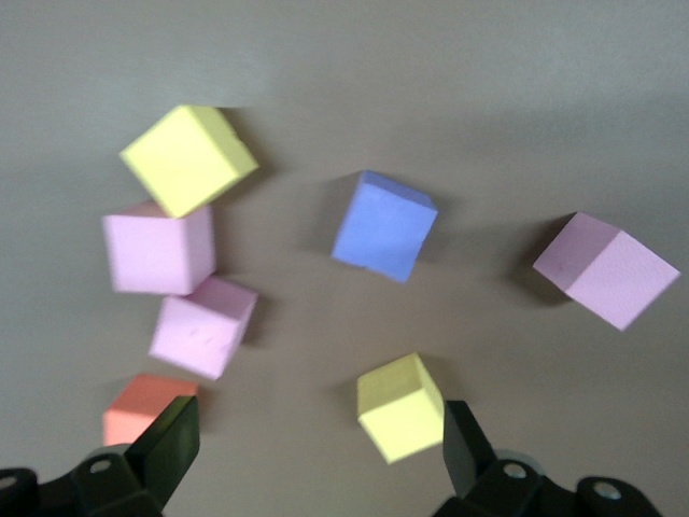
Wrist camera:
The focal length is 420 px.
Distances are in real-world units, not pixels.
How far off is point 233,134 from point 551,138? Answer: 0.260 meters
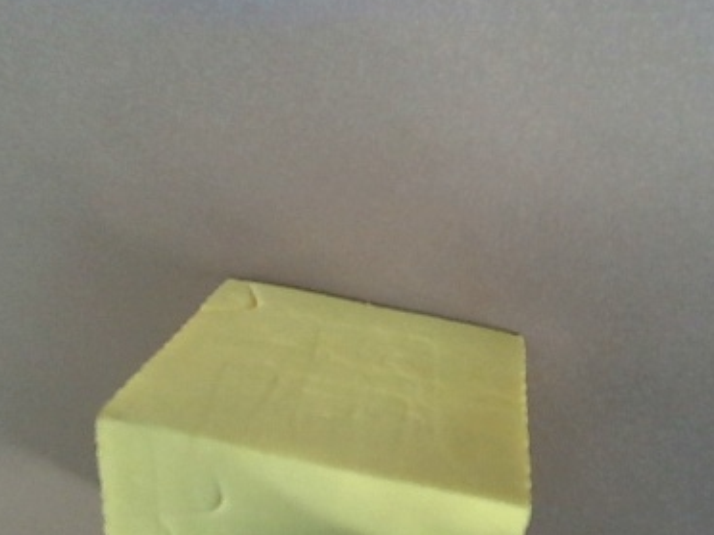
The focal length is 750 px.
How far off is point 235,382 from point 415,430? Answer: 0.030 meters
